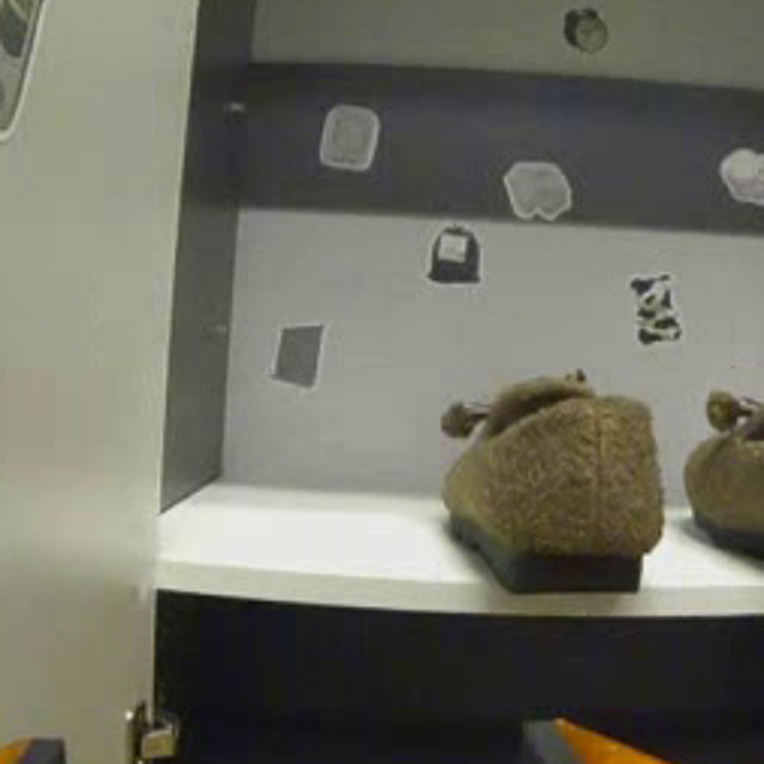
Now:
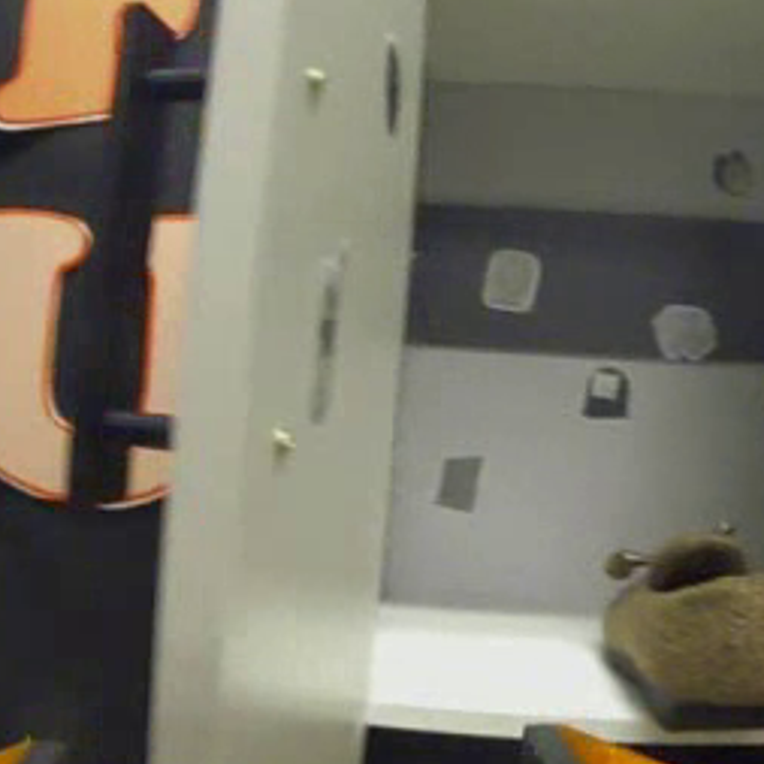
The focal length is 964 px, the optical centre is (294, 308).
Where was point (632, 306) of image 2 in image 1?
[481, 164]
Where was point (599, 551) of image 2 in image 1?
[439, 410]
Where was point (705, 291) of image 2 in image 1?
[558, 148]
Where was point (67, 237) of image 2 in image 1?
out of view
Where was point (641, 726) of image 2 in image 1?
[486, 591]
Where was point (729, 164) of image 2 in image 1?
[581, 20]
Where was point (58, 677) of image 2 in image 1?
out of view
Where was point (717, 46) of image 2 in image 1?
out of view
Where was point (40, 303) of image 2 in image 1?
out of view
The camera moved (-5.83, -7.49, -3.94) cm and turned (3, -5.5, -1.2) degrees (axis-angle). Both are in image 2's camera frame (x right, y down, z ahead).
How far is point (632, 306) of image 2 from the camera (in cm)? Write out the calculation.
Match in image 1: (481, 164)
Lens distortion: too large to triangulate
Depth by eye ≈ 69.7 cm
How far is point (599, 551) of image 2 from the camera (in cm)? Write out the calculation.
Match in image 1: (439, 410)
Lens distortion: too large to triangulate
Depth by eye ≈ 69.2 cm
